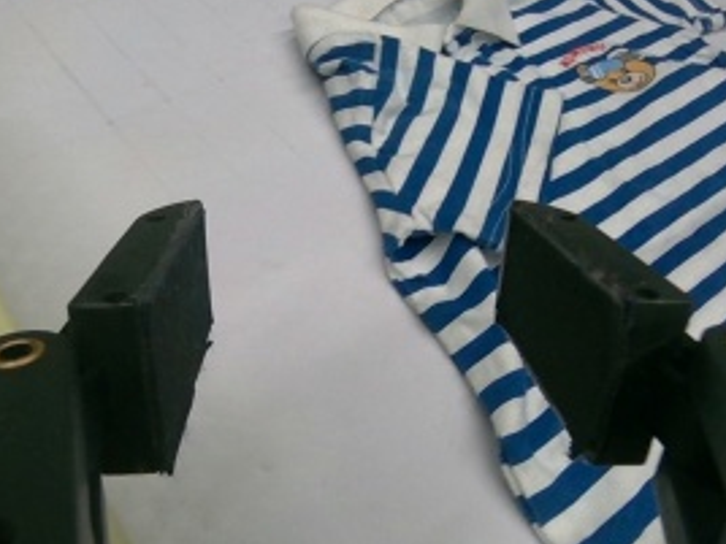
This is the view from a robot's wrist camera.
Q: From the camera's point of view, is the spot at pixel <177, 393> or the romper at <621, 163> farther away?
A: romper at <621, 163>
